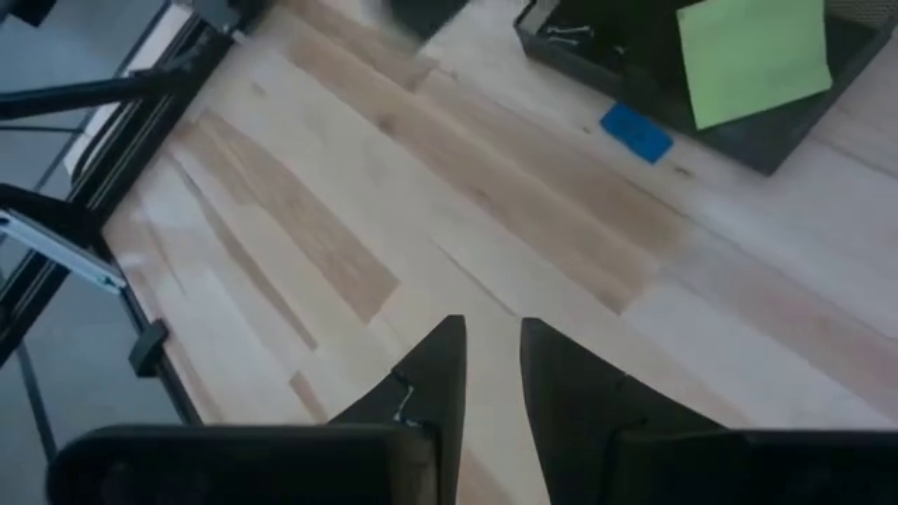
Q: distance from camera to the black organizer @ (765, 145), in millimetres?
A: 282 millimetres
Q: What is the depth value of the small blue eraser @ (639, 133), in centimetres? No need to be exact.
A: 32 centimetres
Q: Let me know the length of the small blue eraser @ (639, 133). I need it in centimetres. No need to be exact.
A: 5 centimetres
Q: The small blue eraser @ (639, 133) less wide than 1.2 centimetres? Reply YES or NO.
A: NO
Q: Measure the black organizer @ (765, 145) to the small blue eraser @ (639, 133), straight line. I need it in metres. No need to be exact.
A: 0.08 metres
